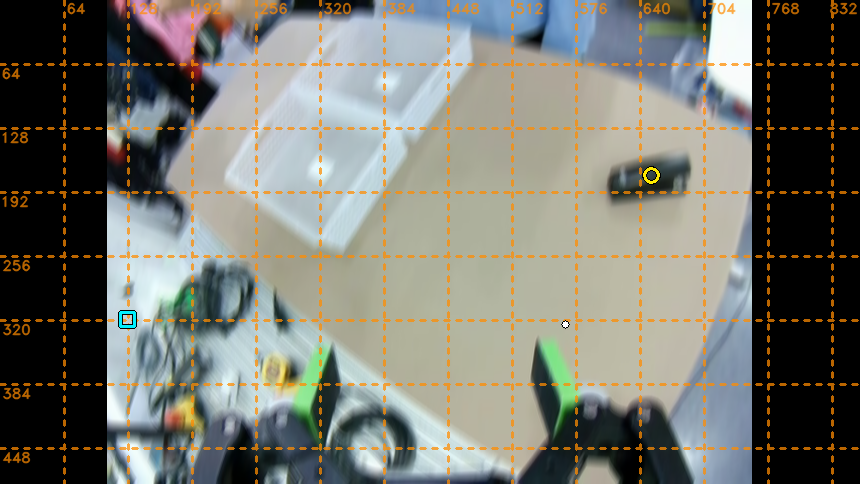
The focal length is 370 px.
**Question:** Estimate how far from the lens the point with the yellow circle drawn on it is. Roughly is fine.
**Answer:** That's 40 cm.

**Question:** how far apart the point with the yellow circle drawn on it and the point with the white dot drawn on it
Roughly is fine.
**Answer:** The distance is about 22 cm.

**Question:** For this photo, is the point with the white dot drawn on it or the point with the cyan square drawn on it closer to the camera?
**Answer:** Looks like the point with the white dot drawn on it.

